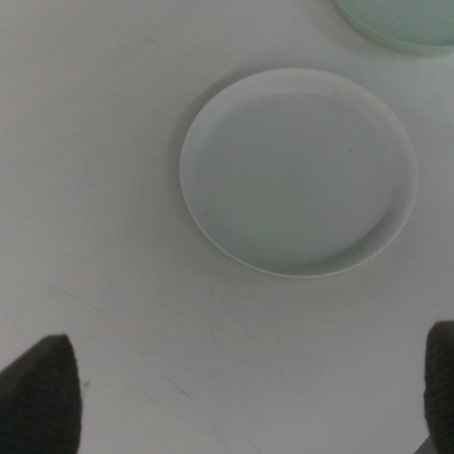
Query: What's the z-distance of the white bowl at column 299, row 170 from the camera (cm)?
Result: 47.2
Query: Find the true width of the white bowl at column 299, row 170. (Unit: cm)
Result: 19.2
